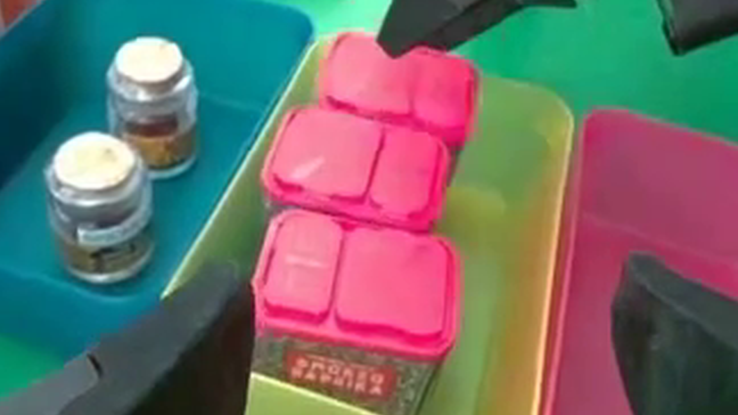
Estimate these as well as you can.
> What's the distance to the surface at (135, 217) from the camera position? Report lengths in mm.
approx. 299mm
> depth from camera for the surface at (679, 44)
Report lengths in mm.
approx. 278mm
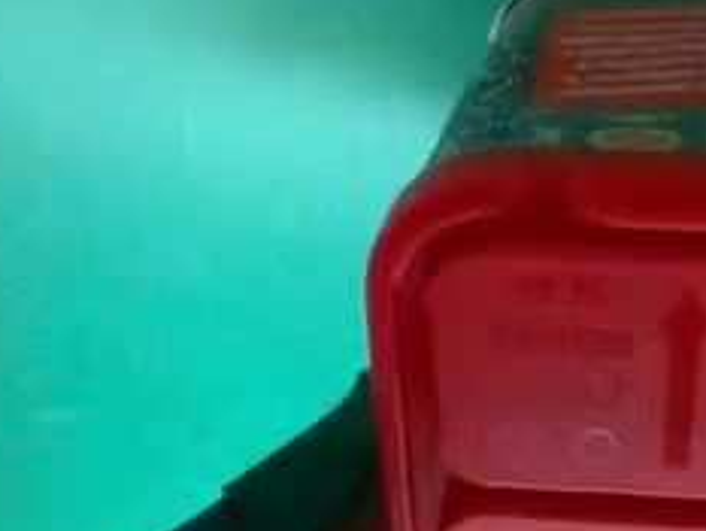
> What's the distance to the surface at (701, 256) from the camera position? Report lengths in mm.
approx. 68mm
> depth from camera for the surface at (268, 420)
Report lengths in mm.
approx. 192mm
